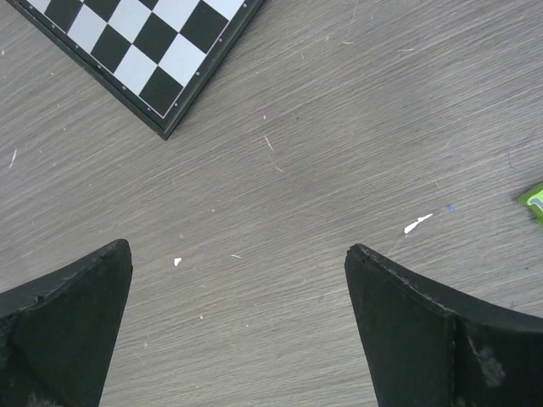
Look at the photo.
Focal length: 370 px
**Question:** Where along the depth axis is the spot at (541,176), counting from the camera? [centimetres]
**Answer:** It's about 30.1 centimetres away.

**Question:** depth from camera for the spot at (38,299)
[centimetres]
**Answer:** About 8.2 centimetres.

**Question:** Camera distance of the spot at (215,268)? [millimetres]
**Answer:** Close to 366 millimetres.

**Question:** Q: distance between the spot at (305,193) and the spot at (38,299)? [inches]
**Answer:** I'd say 10.8 inches.

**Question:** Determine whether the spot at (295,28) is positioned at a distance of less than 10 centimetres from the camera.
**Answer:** No

